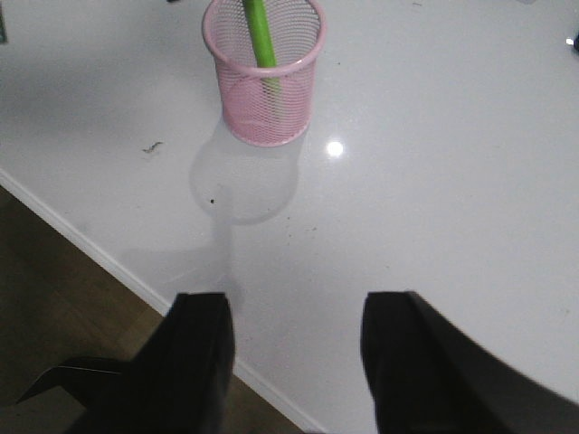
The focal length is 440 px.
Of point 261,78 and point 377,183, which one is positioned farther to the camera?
point 377,183

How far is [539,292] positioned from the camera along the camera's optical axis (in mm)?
344

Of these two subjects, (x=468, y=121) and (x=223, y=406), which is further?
(x=468, y=121)

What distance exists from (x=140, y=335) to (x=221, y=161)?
0.863 meters

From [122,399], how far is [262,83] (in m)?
0.269

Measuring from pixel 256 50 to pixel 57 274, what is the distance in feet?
3.522

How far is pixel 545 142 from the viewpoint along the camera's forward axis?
0.402 m

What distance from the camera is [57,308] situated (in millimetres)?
1133

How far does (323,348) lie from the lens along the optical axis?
0.322m

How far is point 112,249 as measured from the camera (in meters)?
0.351

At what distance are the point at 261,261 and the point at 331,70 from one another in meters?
0.204

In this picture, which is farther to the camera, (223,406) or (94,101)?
(94,101)

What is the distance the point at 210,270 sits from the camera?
0.345 meters

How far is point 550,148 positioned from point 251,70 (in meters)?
0.279

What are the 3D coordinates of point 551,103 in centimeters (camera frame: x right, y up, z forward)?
(24.8, 9.6, 42.1)

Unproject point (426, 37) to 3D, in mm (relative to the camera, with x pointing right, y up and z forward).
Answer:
(141, 170, 452)

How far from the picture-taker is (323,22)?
32.1 cm

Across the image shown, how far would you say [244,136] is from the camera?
388 millimetres

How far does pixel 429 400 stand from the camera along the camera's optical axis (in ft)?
0.264

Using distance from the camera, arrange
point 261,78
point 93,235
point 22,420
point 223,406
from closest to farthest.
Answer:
1. point 223,406
2. point 261,78
3. point 93,235
4. point 22,420

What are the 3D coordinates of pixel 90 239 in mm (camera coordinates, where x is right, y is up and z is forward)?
(-154, -26, 354)

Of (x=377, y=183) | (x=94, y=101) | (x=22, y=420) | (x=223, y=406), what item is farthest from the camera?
(x=22, y=420)

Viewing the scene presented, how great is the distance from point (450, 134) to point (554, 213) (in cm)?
10.7
